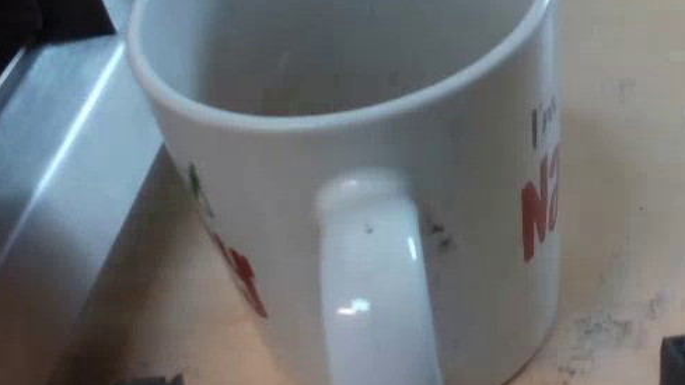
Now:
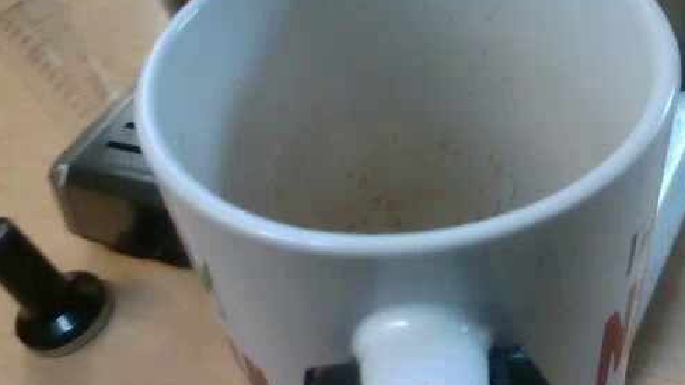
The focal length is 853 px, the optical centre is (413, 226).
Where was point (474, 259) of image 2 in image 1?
moved
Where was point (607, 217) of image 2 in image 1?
moved
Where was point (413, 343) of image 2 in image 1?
moved
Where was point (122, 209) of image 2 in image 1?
out of view
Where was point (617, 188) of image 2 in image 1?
moved
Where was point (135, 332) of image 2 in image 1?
out of view
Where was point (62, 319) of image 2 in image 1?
out of view
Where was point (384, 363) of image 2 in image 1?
moved
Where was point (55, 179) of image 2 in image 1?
out of view
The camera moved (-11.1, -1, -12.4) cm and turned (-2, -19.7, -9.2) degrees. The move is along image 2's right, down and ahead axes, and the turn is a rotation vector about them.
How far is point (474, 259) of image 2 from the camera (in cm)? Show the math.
Match in image 1: it moved, so can't triangulate
Depth ~ 11.5 cm
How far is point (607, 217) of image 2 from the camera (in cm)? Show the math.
Match in image 1: it moved, so can't triangulate
Depth ~ 12.7 cm
